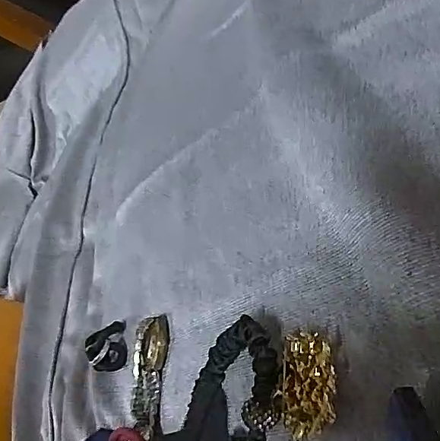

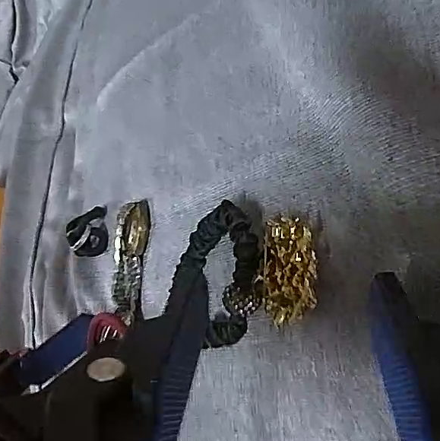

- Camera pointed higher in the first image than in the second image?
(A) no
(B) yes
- B
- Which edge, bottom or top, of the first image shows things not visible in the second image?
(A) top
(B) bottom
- A
